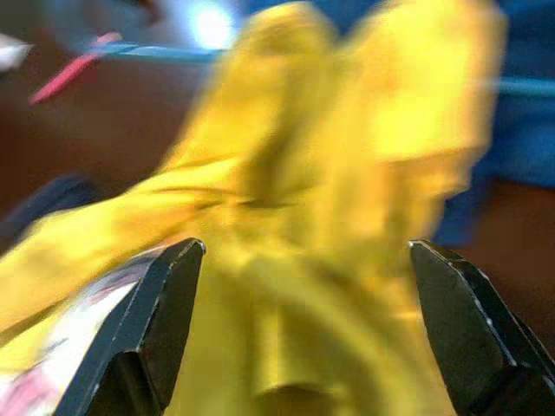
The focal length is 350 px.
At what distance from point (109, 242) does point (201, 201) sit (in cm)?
5.2

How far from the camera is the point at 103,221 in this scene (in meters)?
0.18

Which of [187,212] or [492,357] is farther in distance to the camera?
[187,212]

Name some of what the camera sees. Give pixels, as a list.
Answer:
- blurred yellow cloth (330, 174)

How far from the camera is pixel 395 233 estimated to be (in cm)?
12.8

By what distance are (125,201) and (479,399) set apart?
0.16 meters

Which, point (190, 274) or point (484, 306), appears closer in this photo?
point (484, 306)

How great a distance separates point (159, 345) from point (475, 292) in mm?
69

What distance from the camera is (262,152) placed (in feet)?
0.55

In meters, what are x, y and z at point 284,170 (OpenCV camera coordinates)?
(0.003, -0.017, 0.164)

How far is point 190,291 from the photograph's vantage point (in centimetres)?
10.0

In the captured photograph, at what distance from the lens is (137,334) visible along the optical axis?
6.6 centimetres

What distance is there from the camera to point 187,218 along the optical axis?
167mm

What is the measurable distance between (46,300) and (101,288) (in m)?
0.05

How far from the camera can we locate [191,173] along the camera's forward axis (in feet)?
0.57

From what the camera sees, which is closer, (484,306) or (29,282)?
(484,306)

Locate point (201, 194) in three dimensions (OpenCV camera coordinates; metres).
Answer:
(-0.036, -0.006, 0.168)

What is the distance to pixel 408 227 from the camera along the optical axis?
12.9cm
